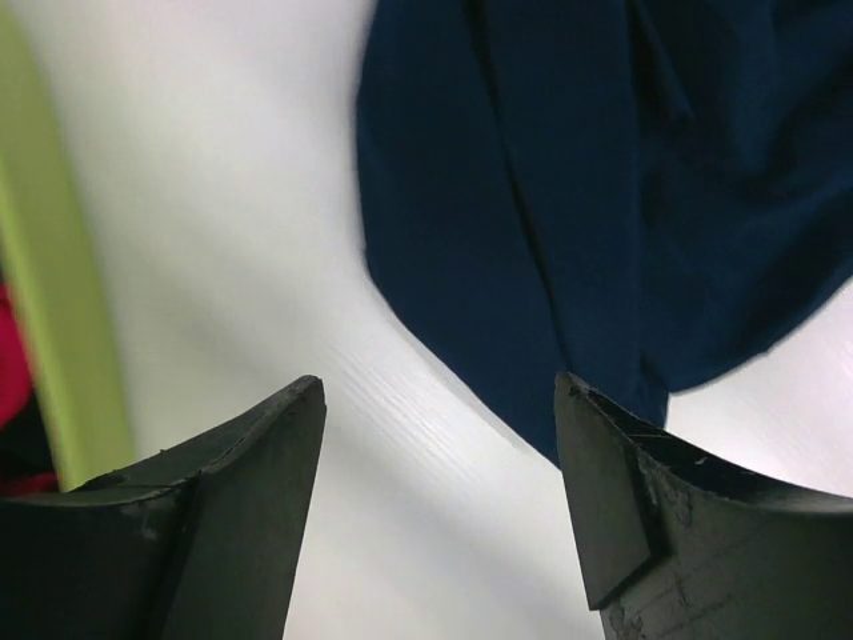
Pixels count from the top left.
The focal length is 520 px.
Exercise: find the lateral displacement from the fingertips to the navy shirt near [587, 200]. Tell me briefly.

Approximately 7.5 cm to the right.

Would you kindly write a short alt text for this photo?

Two dark gripper jaws reach toward navy blue cloth on a white surface, with a lime green edge at the left.

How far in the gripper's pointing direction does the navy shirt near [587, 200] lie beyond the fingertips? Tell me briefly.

Approximately 13.5 cm.

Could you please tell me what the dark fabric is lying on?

The dark fabric is lying on a white surface.

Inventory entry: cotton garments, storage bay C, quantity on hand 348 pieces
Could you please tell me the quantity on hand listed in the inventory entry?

348 pieces

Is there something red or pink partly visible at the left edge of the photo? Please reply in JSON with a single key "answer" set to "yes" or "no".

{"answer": "yes"}

